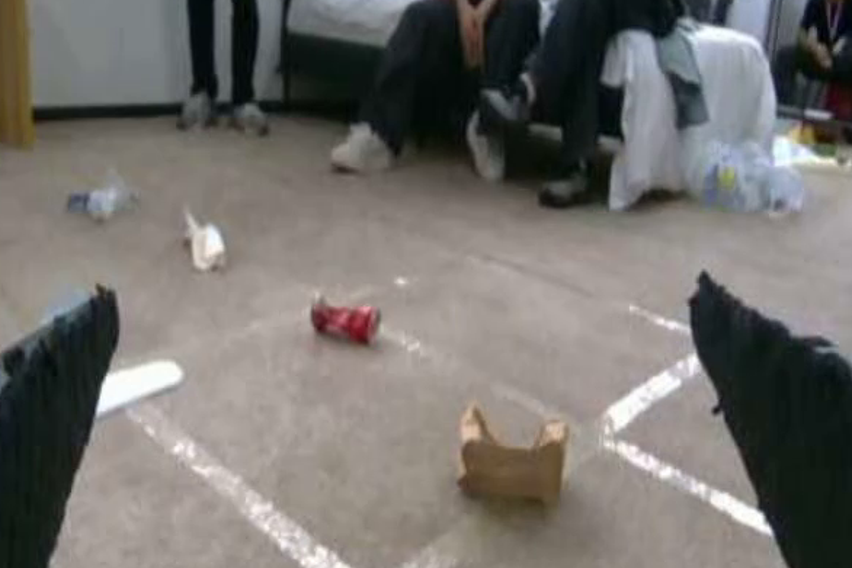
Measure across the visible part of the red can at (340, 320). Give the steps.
Actual size: about 13.8 cm
Edges: (308, 315), (378, 328)
Size in the image = sqrt((378 - 308)^2 + (328 - 315)^2) = 71 px
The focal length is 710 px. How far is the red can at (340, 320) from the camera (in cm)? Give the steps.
Depth = focal length * actual size / size in the image = 710 * 13.8 / 71 = 138.0 cm
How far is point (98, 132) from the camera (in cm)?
292.3
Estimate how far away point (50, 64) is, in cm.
296.2
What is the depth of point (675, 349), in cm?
149.9
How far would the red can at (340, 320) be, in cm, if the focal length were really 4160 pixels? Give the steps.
Depth = focal length * actual size / size in the image = 4160 * 13.8 / 71 = 808.6 cm
